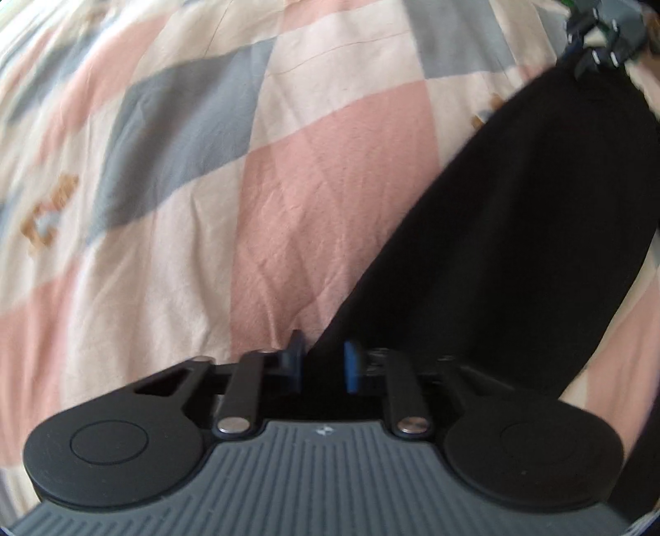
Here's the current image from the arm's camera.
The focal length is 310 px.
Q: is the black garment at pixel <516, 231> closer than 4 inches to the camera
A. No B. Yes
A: A
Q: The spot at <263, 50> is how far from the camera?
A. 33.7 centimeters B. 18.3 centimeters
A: B
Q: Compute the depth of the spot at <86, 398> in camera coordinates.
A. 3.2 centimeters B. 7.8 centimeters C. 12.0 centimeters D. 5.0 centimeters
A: C
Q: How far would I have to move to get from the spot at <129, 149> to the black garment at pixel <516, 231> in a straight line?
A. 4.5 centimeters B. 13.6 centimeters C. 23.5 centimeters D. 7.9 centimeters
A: C
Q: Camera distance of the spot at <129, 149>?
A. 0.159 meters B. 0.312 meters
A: A
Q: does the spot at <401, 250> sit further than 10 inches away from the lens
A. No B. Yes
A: A
